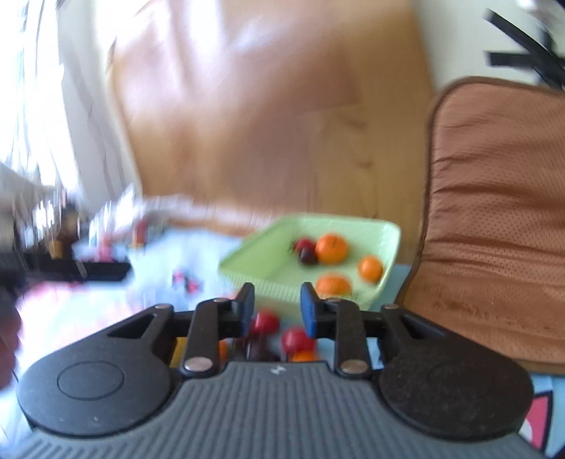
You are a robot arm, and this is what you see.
<question>Between the surface at (x=464, y=78) and the surface at (x=360, y=161), how much farther out is the latter, in mm? No need to be exact. Leave out the unit.</question>
<answer>136</answer>
<question>How much more depth does the surface at (x=64, y=140) have than the surface at (x=345, y=57), in mm? No need to be exact. Leave out the unit.</question>
<answer>404</answer>
<question>depth from camera for the surface at (x=339, y=224)
[mm] No need to be exact. Leave out the unit.</question>
<answer>346</answer>
<question>What's the distance from my viewpoint to the surface at (x=267, y=222), in mm? No need to be exact. Leave out the unit.</question>
<answer>461</answer>
